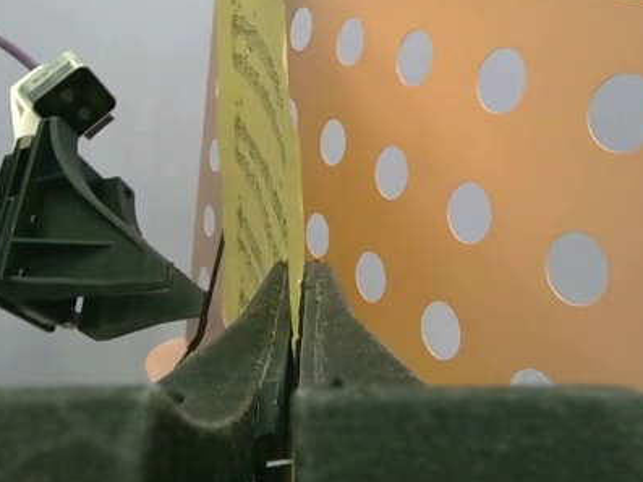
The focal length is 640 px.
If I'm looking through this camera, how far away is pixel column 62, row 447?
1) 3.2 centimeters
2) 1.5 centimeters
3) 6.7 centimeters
1
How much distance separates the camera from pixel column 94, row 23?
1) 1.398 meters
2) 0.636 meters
2
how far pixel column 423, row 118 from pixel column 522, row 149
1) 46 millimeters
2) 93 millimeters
1
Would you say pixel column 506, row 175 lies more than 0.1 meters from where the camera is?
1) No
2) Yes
2
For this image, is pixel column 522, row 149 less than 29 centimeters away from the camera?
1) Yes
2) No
1
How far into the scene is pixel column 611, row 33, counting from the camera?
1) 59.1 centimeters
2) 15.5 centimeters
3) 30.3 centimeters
2
